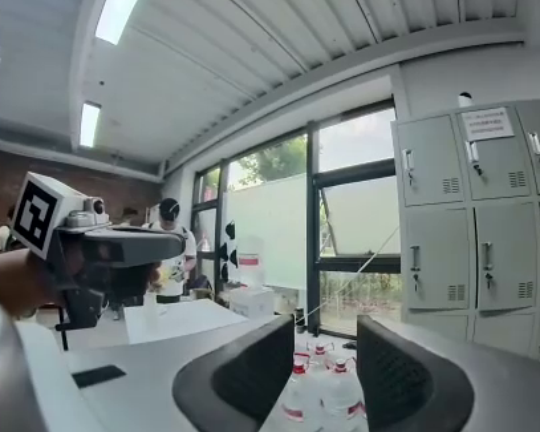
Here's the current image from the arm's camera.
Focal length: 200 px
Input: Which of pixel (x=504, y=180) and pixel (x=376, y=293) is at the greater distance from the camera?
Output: pixel (x=376, y=293)
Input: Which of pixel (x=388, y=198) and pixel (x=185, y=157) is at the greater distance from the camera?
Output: pixel (x=185, y=157)
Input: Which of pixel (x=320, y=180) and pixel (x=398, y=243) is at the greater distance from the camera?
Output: pixel (x=320, y=180)
